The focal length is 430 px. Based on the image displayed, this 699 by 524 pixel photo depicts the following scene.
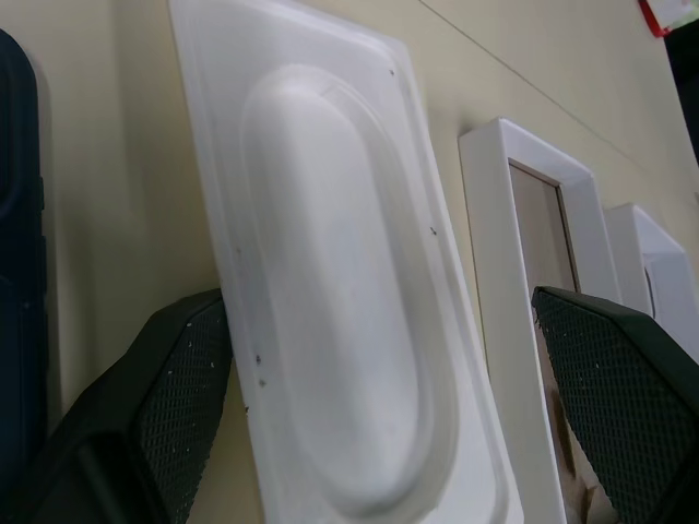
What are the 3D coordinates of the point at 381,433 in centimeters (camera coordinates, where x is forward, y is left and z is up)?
(11.7, -0.9, -4.6)

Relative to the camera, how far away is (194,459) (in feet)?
0.24

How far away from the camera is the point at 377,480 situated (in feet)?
0.37

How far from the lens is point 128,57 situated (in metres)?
0.10

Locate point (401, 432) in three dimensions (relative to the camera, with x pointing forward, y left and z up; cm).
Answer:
(12.2, -1.5, -4.8)

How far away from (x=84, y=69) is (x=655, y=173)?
460 mm

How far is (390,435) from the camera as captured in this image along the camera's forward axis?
119mm

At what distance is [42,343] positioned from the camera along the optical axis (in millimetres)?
77

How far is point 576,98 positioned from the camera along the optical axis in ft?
0.98

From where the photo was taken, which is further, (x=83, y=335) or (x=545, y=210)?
(x=545, y=210)

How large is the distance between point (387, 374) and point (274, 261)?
0.153 ft

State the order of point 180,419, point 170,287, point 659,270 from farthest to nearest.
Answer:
point 659,270 → point 170,287 → point 180,419

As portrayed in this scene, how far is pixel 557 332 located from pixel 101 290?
95 millimetres

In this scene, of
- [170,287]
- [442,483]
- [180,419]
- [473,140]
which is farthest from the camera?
[473,140]

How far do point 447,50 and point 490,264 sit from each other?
104 mm

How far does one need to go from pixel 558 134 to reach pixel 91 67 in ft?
0.82

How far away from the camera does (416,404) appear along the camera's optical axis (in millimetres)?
128

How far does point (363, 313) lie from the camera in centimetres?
12.5

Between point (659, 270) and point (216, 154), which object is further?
point (659, 270)

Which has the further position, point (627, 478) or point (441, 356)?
point (441, 356)

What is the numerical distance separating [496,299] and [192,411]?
0.13 m

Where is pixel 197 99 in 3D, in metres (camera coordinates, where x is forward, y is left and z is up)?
(0.105, 0.037, 0.041)

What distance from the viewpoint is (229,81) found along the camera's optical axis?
0.368 feet
